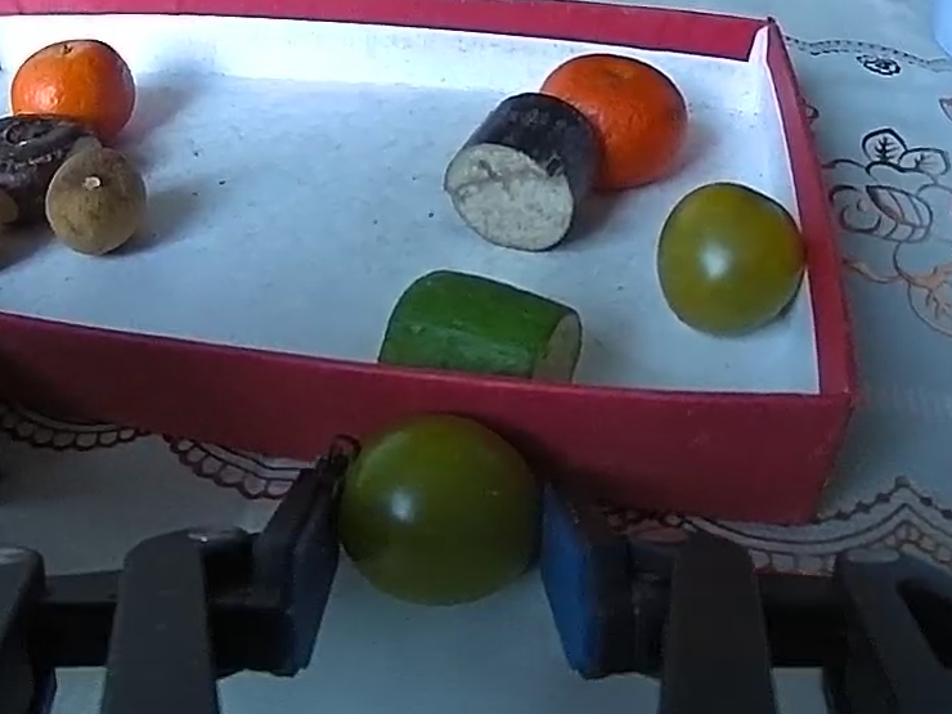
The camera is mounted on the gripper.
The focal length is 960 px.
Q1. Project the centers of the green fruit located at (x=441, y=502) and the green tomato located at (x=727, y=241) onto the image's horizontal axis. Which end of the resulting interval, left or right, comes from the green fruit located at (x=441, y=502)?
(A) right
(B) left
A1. B

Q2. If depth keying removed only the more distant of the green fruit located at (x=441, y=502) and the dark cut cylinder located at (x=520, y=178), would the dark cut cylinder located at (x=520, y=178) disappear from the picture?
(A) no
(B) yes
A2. B

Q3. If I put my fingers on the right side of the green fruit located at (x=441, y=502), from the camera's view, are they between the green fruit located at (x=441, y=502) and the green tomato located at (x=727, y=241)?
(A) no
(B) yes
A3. B

